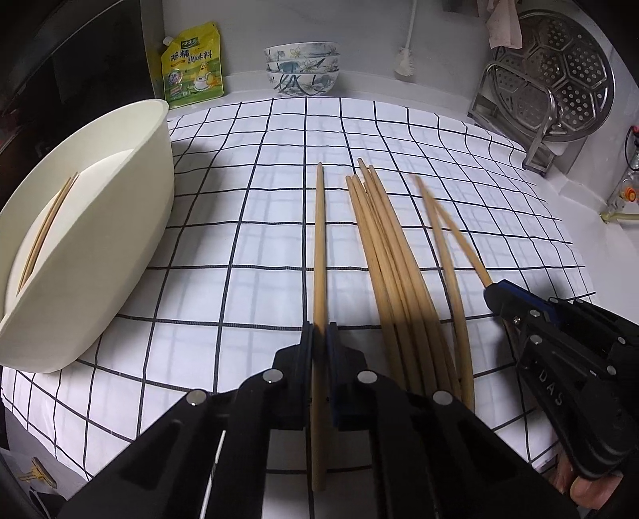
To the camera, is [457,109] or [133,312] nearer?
[133,312]

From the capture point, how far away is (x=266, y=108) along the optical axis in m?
0.277

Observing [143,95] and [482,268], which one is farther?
[143,95]

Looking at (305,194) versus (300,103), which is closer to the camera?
(305,194)

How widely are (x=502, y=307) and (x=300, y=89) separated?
369mm

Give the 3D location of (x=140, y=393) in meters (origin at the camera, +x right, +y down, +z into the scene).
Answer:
(-0.102, 0.072, 0.098)

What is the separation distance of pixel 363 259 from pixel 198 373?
123mm

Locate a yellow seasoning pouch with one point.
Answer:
[191, 66]

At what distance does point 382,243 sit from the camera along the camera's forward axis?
0.540 feet

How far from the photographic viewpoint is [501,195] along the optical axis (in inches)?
8.89

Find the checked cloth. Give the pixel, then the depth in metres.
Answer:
(248,248), 0.159 metres

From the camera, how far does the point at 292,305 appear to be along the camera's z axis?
139 mm

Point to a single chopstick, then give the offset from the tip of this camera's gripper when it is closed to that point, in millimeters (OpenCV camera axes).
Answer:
(319, 248), offset (1, -48, 31)

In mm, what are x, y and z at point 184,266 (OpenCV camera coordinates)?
(-91, -1, 148)

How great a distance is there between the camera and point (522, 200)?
0.227 metres

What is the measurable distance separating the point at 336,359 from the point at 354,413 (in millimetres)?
25

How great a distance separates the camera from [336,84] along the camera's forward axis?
1.268 ft

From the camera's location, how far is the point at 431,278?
0.155 metres

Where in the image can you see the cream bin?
(119, 223)

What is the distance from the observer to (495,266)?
16.5 centimetres

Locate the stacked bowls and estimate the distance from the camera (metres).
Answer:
(302,67), 0.261 metres

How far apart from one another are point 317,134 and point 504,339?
0.276m

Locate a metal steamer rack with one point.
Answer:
(555, 76)
